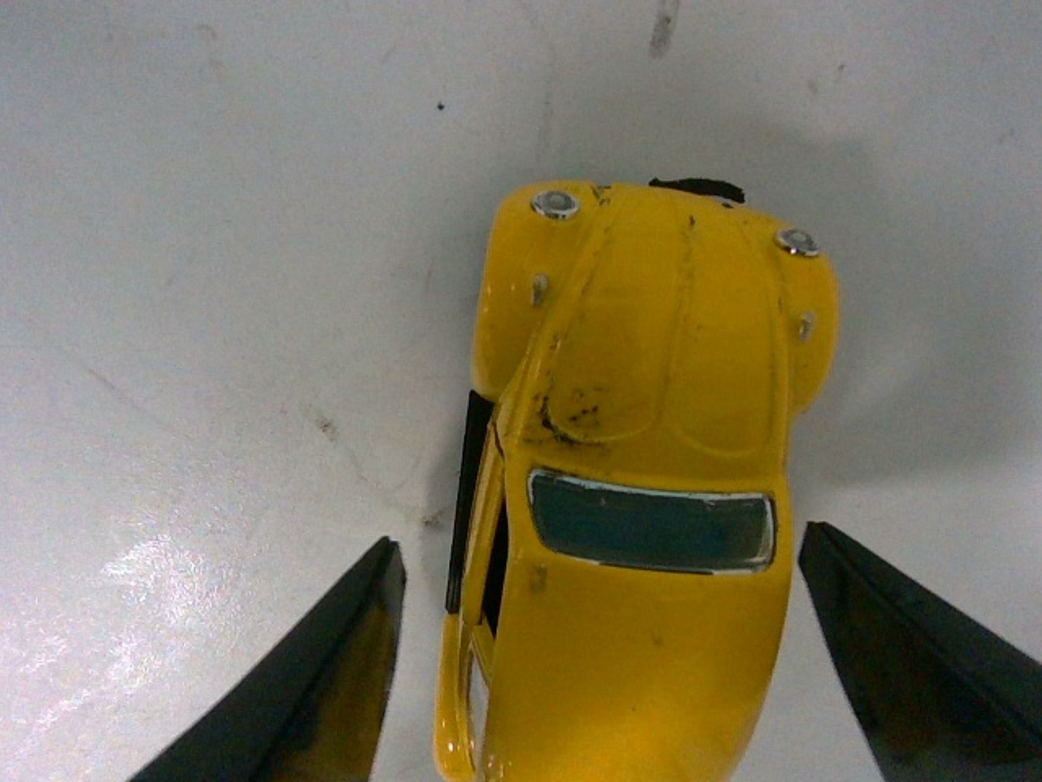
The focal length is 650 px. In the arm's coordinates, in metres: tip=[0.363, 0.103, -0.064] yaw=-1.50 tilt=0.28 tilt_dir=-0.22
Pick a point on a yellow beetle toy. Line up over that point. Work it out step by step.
Yellow beetle toy: at (645, 491)
Where the gripper would land: (572, 544)
Offset right in the picture ≈ 0.005 m
Offset up in the picture ≈ 0.016 m
Picture right, in the arm's axes = (cos(yaw), sin(yaw)) = (cos(-1.50), sin(-1.50)) = (0.071, -0.997)
Picture up, in the arm's axes = (-sin(yaw), cos(yaw)) = (0.997, 0.071)
Move = offset right * picture right + offset up * picture up = 0.005 * (0.071, -0.997) + 0.016 * (0.997, 0.071) = (0.016, -0.004) m
Goal = tip + move = (0.363, 0.103) + (0.016, -0.004) = (0.379, 0.099) m
Distance to move = sqrt(0.016^2 + (-0.004)^2) = 0.016 m
Lined up before moving (within 0.02 m)? 0.016 < 0.02, so yes
